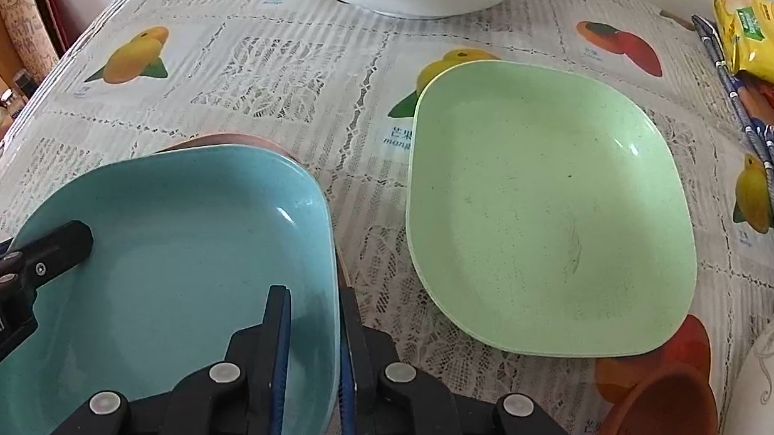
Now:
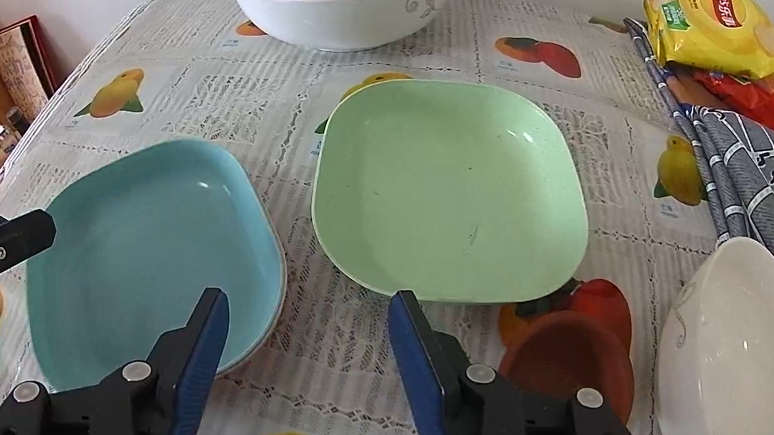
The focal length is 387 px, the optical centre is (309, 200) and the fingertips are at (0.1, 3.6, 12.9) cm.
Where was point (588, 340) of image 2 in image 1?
[688, 393]
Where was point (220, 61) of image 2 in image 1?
[262, 20]
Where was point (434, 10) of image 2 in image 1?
out of view
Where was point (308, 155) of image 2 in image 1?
[380, 144]
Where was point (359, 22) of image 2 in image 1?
out of view
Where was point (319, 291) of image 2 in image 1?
[401, 327]
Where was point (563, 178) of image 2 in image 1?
[670, 198]
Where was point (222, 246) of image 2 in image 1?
[277, 263]
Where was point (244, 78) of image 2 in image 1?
[292, 42]
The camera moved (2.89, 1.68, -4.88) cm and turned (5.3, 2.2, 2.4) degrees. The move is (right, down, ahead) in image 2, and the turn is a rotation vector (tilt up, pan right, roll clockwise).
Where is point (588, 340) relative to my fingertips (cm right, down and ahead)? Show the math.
Match in image 1: (688, 393)
Lens distortion: too large to triangulate
Depth ≈ 13.0 cm
Right of the camera ≈ 12.4 cm
Down from the camera ≈ 6.2 cm
From the fingertips = (right, down, depth) − fingertips = (12.4, 6.2, 13.0) − (0.1, 3.6, 12.9) = (12.3, 2.6, 0.1) cm
Would the fingertips close on that exact spot? no
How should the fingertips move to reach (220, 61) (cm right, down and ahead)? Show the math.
Match in image 1: (262, 20)
Lens distortion: too large to triangulate
Depth ≈ 32.3 cm
Right of the camera ≈ -7.9 cm
Down from the camera ≈ -12.5 cm
From the fingertips = (right, down, depth) − fingertips = (-7.9, -12.5, 32.3) − (0.1, 3.6, 12.9) = (-8.0, -16.1, 19.4) cm
Would the fingertips close on that exact spot? no
